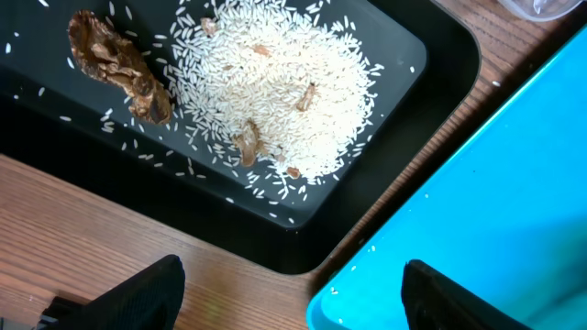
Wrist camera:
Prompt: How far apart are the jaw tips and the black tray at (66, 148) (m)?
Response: roughly 0.181 m

